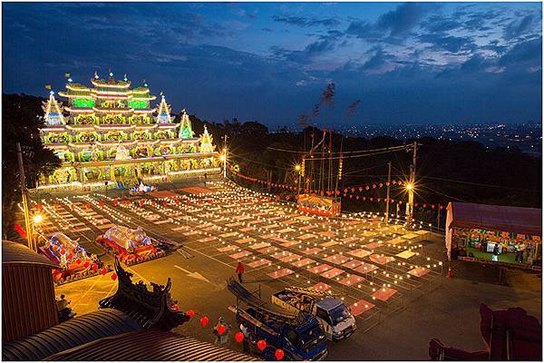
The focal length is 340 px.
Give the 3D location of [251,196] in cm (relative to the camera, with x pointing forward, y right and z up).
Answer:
(3170, -191, -140)

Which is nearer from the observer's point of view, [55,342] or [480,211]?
[55,342]

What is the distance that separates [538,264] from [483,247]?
6.79 ft

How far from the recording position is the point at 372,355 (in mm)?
9500

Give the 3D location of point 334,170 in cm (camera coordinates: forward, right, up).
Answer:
(4159, 763, 139)

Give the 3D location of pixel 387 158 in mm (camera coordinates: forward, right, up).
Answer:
(45312, 15479, 3096)

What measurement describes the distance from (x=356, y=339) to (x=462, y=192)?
28.0 metres

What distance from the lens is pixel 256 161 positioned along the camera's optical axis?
4366cm

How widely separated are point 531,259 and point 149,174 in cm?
3569

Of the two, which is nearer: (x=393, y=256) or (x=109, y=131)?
(x=393, y=256)

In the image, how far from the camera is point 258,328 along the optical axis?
9.44 metres

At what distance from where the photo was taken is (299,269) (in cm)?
1560

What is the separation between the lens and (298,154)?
41.9 m

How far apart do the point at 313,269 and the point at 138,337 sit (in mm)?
9607

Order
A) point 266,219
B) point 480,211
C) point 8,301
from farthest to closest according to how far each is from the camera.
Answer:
point 266,219 > point 480,211 > point 8,301

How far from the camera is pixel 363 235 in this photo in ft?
66.6

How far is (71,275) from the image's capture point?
1421 centimetres

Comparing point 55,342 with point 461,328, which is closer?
point 55,342

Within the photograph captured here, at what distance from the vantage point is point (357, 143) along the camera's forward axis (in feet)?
173

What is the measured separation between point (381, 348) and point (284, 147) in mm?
35816

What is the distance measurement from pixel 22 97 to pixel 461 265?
75.2 meters

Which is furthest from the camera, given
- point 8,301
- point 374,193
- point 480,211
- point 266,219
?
point 374,193

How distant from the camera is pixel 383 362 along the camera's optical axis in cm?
912
